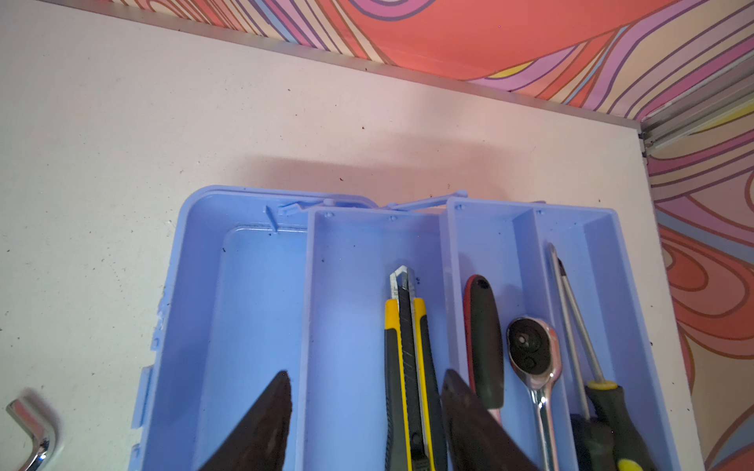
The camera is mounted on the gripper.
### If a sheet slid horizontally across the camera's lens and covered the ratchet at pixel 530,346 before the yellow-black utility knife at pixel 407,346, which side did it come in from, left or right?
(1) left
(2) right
2

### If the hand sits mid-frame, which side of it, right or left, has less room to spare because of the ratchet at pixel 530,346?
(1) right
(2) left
1

